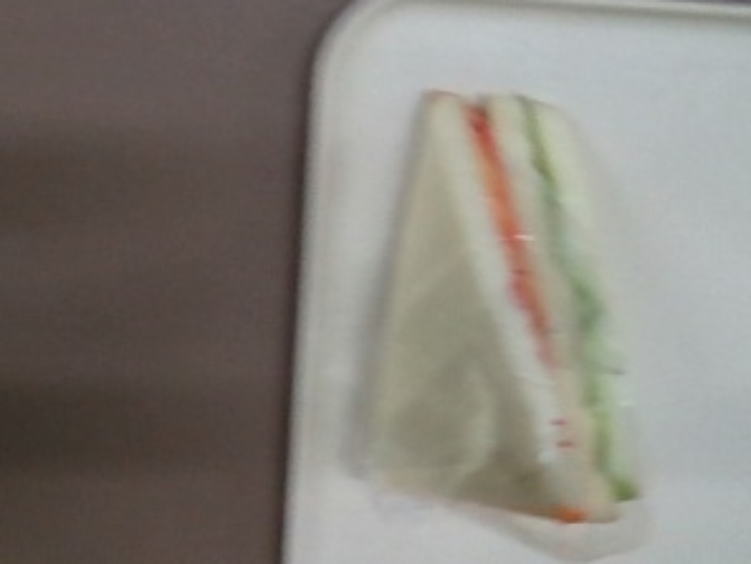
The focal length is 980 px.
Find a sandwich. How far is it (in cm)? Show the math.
Position in the image: (494, 395)
Edge pixels: (385, 308), (608, 308)
Size in pixels = 608 - 385 = 223 px
True size: about 8.1 cm
Depth = focal length * true size / size in pixels = 980 * 8.1 / 223 = 35.6 cm
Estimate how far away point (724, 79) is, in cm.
34.1
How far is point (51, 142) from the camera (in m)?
0.34
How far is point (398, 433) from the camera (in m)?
0.37
